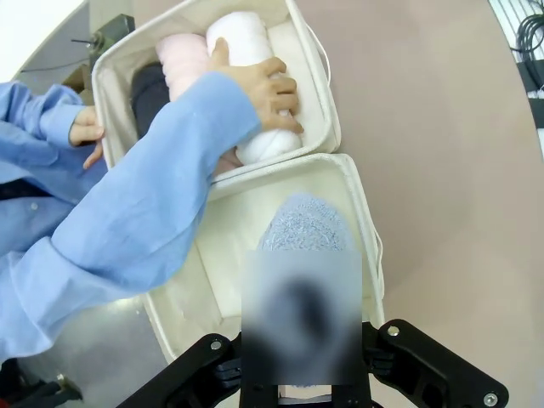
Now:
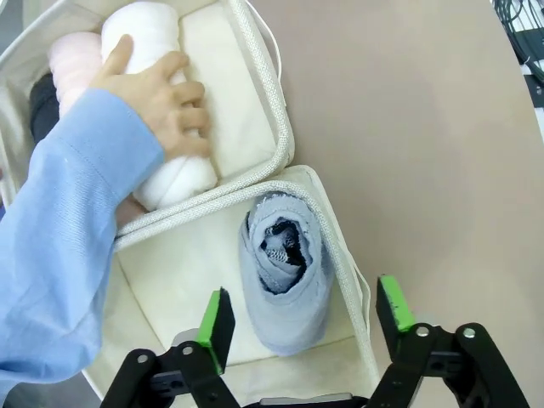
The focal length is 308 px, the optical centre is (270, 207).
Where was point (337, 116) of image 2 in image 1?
[372, 120]
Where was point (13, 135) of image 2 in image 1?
[116, 106]
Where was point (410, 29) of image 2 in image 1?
[434, 56]
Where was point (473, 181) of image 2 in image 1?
[476, 180]
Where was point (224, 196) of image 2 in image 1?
[289, 160]
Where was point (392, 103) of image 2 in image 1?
[415, 113]
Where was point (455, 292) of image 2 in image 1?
[457, 272]
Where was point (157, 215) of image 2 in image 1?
[241, 170]
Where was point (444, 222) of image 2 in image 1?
[450, 210]
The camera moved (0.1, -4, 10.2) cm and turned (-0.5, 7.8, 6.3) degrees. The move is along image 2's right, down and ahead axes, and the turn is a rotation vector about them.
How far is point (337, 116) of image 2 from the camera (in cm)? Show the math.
In image 1: (372, 120)
Lens distortion: too large to triangulate
Depth: about 30.4 cm
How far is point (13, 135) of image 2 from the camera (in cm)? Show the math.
In image 1: (116, 106)
Lens distortion: too large to triangulate
Depth: about 25.1 cm
